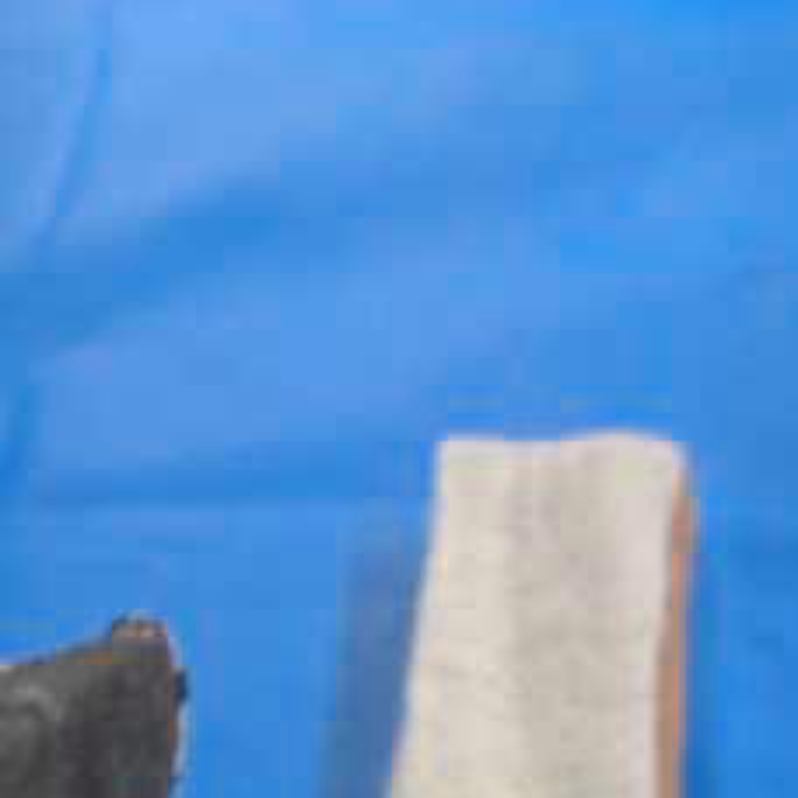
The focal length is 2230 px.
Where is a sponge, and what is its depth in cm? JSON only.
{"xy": [540, 666], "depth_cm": 45.5}
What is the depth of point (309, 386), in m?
0.552
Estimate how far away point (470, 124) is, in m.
0.610
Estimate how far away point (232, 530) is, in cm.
52.4
